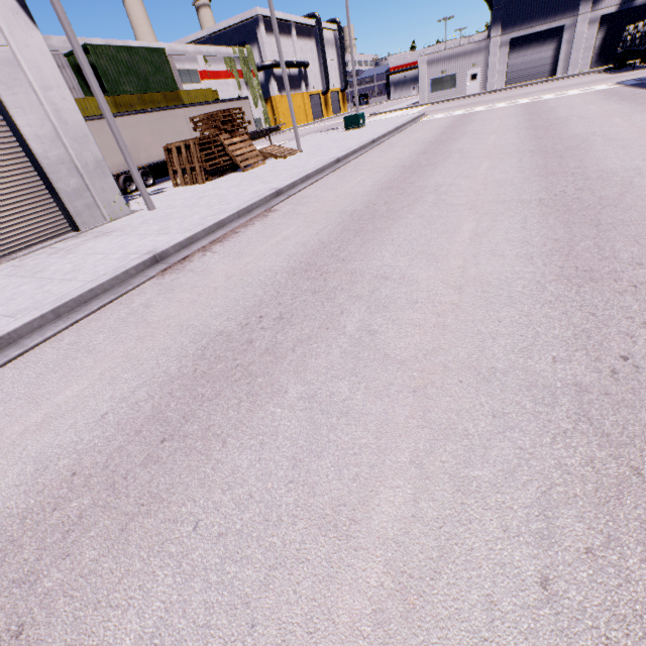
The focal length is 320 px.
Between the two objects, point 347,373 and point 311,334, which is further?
point 311,334

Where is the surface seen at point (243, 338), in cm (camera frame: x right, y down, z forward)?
(-98, 19, 399)

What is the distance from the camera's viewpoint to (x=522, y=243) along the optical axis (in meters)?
4.73

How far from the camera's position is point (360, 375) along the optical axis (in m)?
3.08

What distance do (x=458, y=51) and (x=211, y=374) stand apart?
5106 cm

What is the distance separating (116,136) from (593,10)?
47.7m

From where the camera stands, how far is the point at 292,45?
2249 inches

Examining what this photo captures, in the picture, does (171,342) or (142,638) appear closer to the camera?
(142,638)

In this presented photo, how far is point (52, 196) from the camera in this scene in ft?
34.6

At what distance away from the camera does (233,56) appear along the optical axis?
44.7 meters

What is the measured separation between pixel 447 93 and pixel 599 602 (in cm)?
5205

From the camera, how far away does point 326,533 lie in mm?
1998

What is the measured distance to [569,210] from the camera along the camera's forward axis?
5.41 meters

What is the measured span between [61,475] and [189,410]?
111 cm

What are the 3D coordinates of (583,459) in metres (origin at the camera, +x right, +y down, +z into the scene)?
(1.68, 0.88, 2.08)

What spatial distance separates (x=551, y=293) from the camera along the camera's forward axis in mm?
3607

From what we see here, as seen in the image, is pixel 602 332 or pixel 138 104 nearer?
pixel 602 332

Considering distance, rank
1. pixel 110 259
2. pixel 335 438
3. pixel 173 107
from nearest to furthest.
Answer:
pixel 335 438 < pixel 110 259 < pixel 173 107

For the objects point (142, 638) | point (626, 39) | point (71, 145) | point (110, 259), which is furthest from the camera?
point (626, 39)

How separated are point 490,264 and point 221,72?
5343 cm

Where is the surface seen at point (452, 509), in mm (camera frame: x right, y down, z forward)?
(795, 1142, 1980)

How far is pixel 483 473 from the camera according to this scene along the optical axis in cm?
212

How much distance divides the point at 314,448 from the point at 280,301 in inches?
99.9
